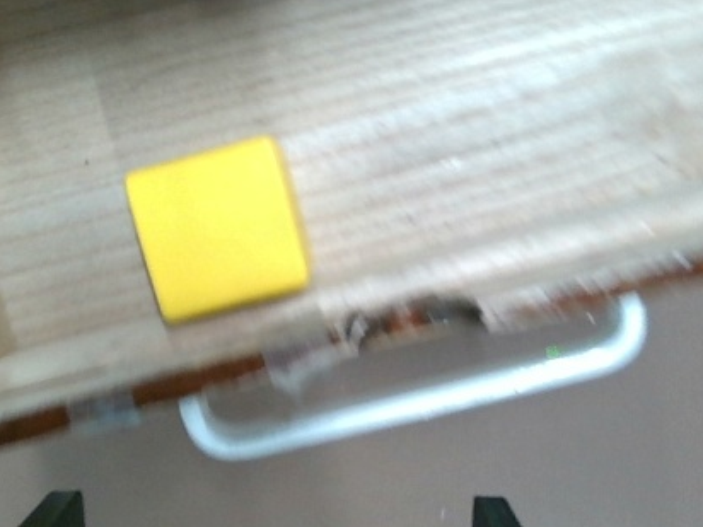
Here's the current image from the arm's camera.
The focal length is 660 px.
Prompt: Someone wants to drag the yellow block at [215, 210] to the drawer at [546, 86]. Do they drag it right or left in the picture?
Response: Right

Prompt: Pretend the robot grabs the white handle and brings it to the drawer at [546, 86]. Does the gripper carry it left or right in the frame?
Response: Right

Prompt: Considering the gripper fingers open to 3 inches, is the yellow block at [215, 210] too wide to fit between them?
Response: Nope

Prompt: Image-space vertical direction needed to move the yellow block at [215, 210] onto the drawer at [546, 86]: up or down?
Response: Up

